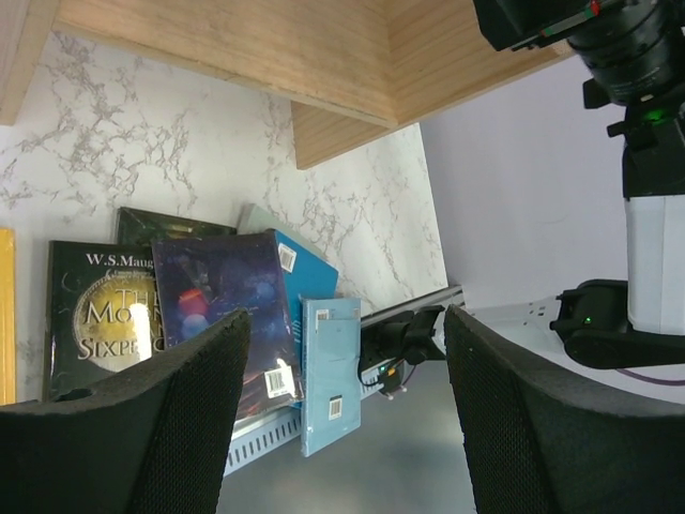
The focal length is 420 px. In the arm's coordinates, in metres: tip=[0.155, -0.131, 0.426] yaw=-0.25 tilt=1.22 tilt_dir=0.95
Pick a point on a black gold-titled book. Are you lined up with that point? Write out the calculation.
Black gold-titled book: pixel (103, 304)
Spot straight below the gripper: (82, 330)
Offset right in the picture ≈ 0.017 m
Offset up in the picture ≈ 0.027 m
Picture right, in the arm's axes = (cos(yaw), sin(yaw)) = (cos(-0.25), sin(-0.25)) = (0.969, -0.247)
Picture up, in the arm's axes = (-sin(yaw), cos(yaw)) = (0.247, 0.969)
Move = offset right × picture right + offset up × picture up = 0.017 × (0.969, -0.247) + 0.027 × (0.247, 0.969) = (0.023, 0.022) m
Target = tip + move = (0.155, -0.131) + (0.023, 0.022) = (0.178, -0.109) m
Length of the move = √(0.023² + 0.022²) = 0.032 m
Lined up (within 0.02 m)? 0.032 ≥ 0.02, so no
